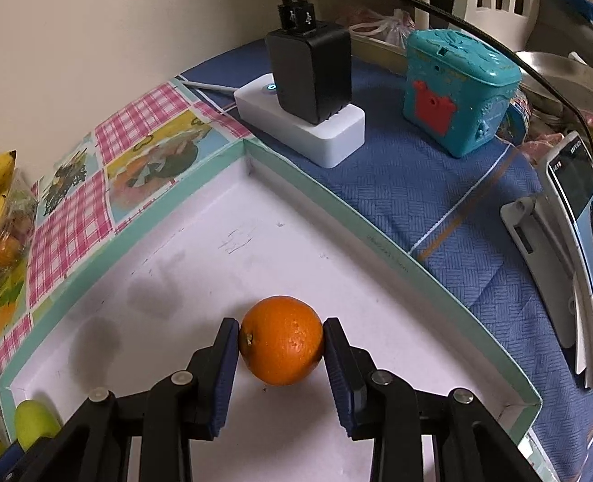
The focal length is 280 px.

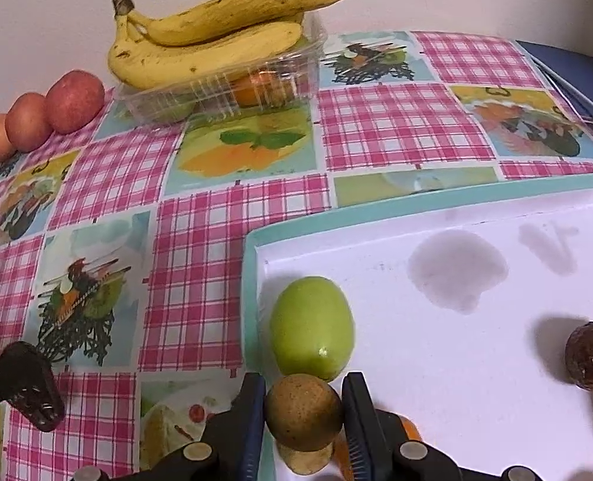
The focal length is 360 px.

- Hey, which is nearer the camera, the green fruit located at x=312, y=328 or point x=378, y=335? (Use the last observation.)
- The green fruit located at x=312, y=328
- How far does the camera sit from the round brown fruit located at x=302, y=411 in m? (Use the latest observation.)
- 0.098m
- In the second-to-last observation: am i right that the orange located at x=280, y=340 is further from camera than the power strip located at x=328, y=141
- Nope
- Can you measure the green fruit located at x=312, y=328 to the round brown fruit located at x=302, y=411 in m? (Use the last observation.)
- 0.052m
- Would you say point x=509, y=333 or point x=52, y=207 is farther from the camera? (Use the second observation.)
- Point x=52, y=207
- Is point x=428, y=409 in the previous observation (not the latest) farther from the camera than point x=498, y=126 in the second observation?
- Nope
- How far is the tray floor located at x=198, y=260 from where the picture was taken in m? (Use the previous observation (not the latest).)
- 0.163m
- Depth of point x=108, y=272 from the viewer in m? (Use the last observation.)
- 0.233m
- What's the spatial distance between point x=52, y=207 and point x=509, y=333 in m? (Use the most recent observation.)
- 0.374m
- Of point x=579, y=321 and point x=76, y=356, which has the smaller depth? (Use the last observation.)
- Point x=579, y=321
